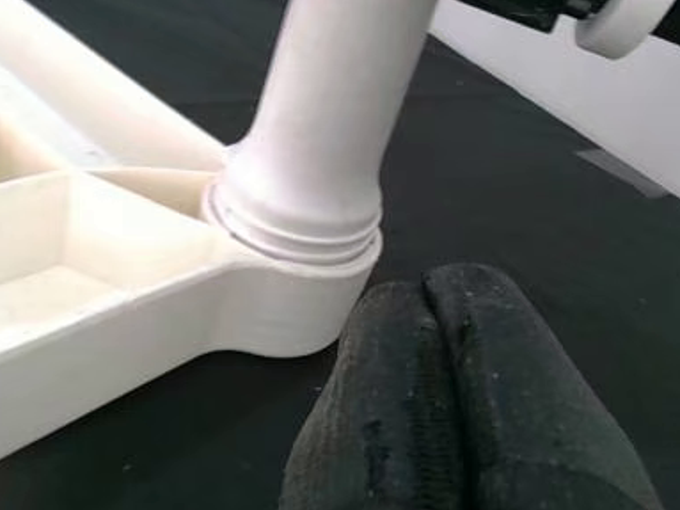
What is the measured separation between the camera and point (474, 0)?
183 millimetres

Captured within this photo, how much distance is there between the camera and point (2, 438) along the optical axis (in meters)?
0.195

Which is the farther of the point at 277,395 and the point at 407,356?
the point at 277,395

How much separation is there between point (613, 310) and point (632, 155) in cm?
21.5

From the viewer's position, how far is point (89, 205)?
24.4 cm

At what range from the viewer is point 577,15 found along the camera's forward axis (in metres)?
0.175

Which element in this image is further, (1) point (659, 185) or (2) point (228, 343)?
(1) point (659, 185)

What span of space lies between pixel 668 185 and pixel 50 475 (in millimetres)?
469

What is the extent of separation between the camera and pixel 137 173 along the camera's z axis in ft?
0.829

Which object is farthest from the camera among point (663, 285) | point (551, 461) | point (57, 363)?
point (663, 285)

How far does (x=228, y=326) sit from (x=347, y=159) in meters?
0.068

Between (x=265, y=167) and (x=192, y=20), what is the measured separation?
0.332m

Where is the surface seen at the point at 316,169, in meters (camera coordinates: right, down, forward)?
(-0.007, -0.027, 0.228)

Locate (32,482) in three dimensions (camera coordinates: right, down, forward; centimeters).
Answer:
(-8.1, 6.0, 19.8)

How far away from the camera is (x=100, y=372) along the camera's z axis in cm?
21.1

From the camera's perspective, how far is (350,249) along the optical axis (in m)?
0.253

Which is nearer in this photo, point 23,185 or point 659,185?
point 23,185

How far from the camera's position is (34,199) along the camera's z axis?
9.18 inches

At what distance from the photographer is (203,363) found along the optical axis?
0.816 feet

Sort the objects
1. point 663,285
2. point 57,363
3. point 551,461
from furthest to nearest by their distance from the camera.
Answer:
point 663,285, point 57,363, point 551,461

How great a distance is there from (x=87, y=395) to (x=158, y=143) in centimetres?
11.2

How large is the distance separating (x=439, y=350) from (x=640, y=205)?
1.527 ft

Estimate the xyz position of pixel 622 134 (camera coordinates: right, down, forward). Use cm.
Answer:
(21.9, -9.3, 54.2)
